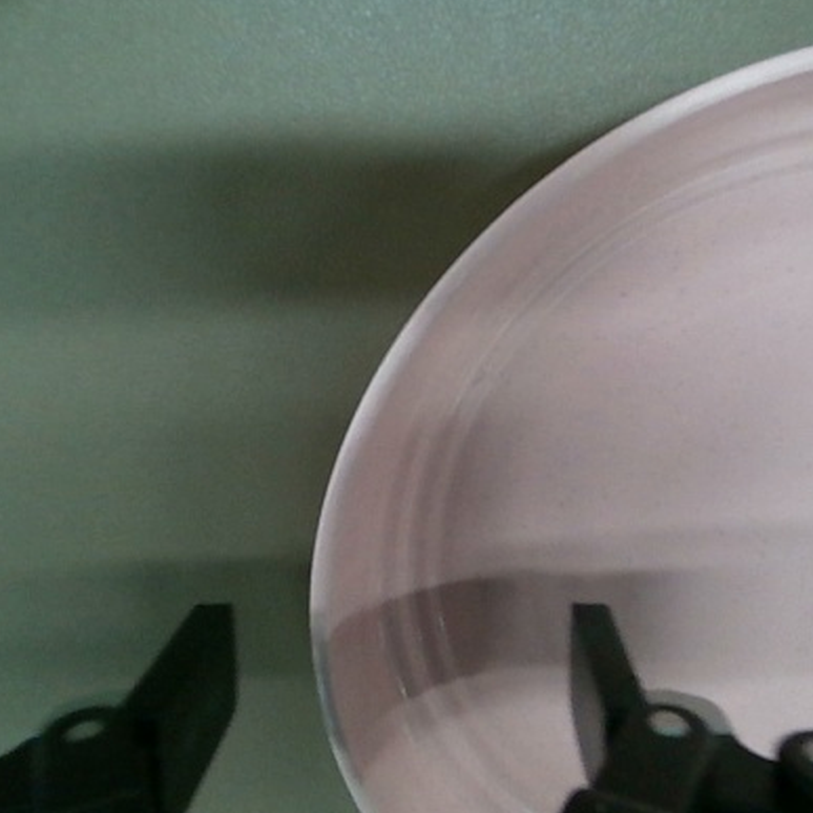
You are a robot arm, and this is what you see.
For alignment with the pink plate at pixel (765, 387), is a left correction of the hand required? (Y/N) N
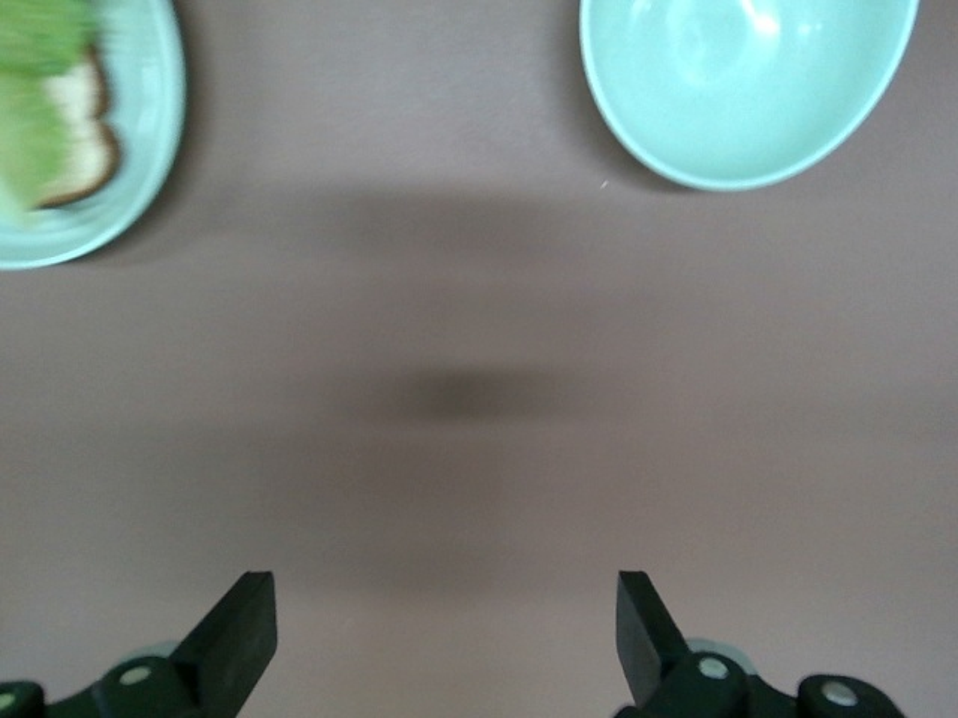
For alignment with the pale green bowl at pixel (726, 93), is a left correction of the hand required? (Y/N) N
